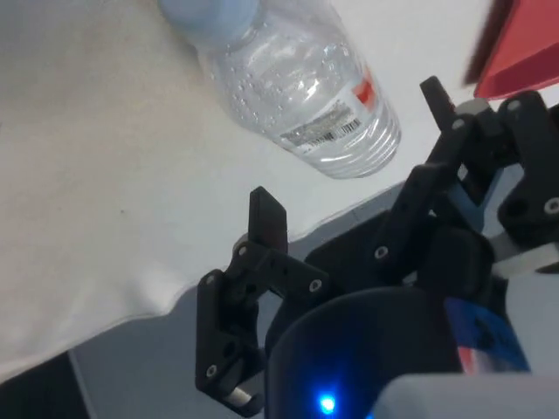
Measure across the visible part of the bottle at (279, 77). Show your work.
Real size ≈ 5.9 cm
Endpoints: (227, 112), (345, 35)
Size in pixels = √((345 - 227)² + (112 - 35)²) = 141 px
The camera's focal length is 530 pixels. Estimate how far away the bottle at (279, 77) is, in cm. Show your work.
Depth = focal length × real size / size in pixels = 530 × 5.9 / 141 = 22.2 cm
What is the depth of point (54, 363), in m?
1.337
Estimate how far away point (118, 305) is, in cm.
64.4
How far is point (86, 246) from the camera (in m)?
0.425
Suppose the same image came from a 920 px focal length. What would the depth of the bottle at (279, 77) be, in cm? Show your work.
Depth = focal length × real size / size in pixels = 920 × 5.9 / 141 = 38.5 cm
